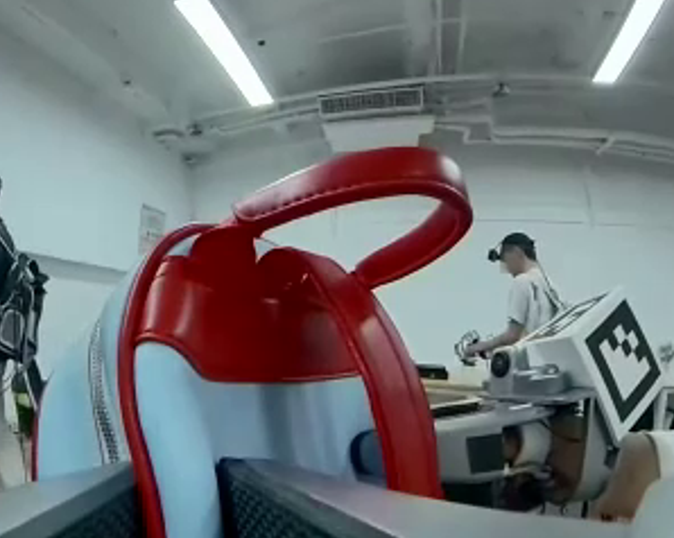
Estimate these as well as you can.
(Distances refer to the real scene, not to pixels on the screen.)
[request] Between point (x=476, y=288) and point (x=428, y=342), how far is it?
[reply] 0.74m
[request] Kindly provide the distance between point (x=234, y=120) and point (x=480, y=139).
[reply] 2.51m
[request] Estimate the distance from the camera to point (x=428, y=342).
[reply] 3.70m
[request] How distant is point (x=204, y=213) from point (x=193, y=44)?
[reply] 2.08m
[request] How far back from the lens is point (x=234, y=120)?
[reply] 3.42m
